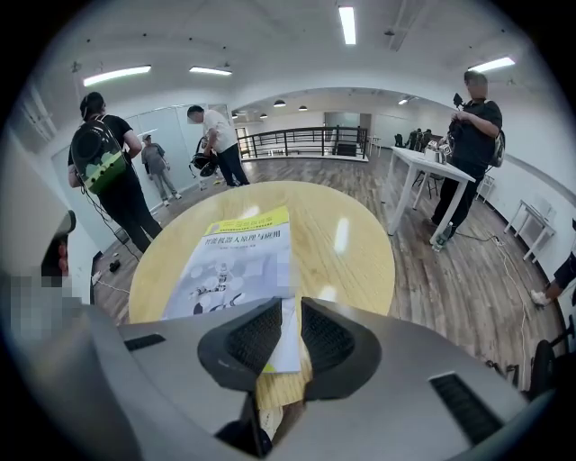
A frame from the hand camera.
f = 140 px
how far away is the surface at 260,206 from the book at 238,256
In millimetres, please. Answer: approx. 186 mm
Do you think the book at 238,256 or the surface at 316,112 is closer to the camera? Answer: the book at 238,256
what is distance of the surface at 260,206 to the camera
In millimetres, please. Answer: approx. 362 mm
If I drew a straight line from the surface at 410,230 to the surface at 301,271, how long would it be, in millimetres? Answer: approx. 1629 mm
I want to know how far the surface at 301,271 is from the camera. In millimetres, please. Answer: approx. 192 mm
